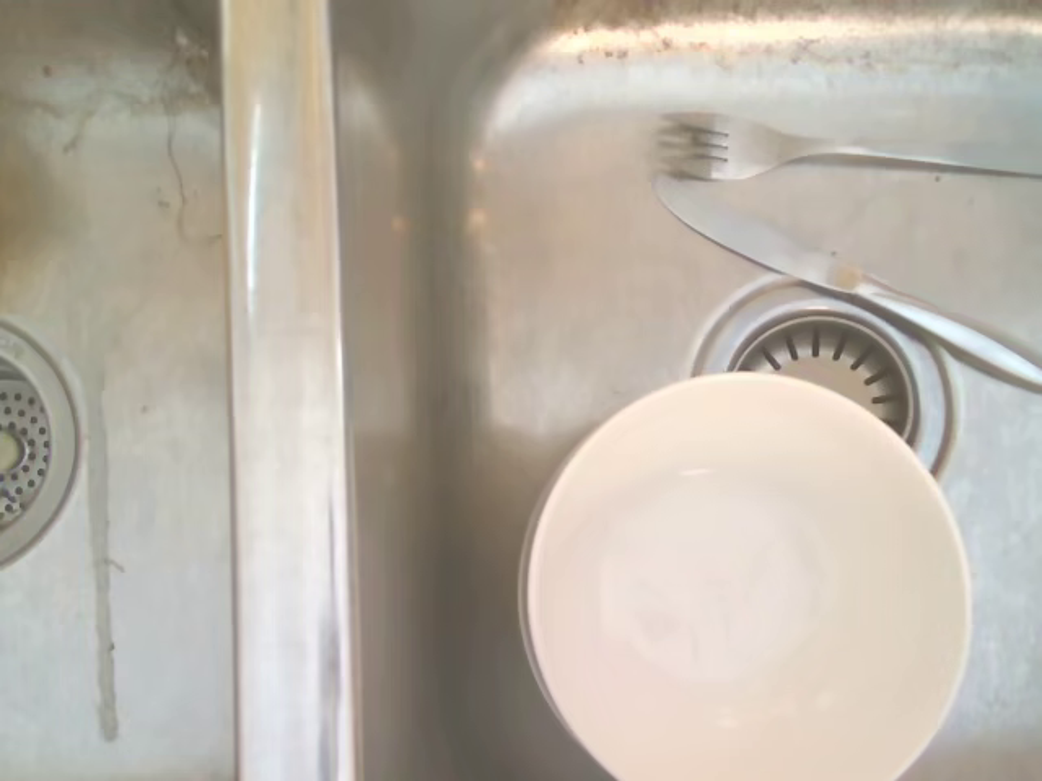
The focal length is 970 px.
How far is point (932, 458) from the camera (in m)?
0.444
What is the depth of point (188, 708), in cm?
43.1
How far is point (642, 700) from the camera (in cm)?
34.8
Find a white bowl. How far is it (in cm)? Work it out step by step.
Pixel: (749, 576)
Endpoints: (520, 576), (969, 576)
Apparent size = 969 - 520 = 449 px
True size ≈ 15.4 cm
Distance = focal length · true size / apparent size = 970 · 15.4 / 449 = 33.3 cm
